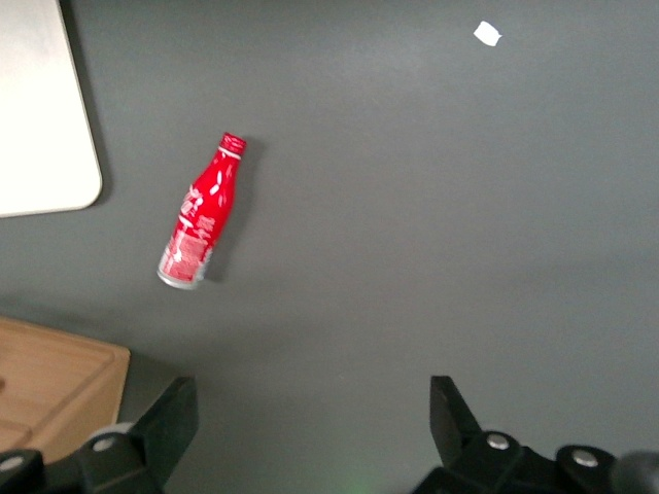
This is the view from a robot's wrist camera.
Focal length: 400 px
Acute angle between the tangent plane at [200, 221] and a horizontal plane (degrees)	4
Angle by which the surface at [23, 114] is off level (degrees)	1
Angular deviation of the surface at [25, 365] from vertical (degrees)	7
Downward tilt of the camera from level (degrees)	77
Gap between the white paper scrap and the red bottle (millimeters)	296
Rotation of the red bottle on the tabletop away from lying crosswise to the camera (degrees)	65
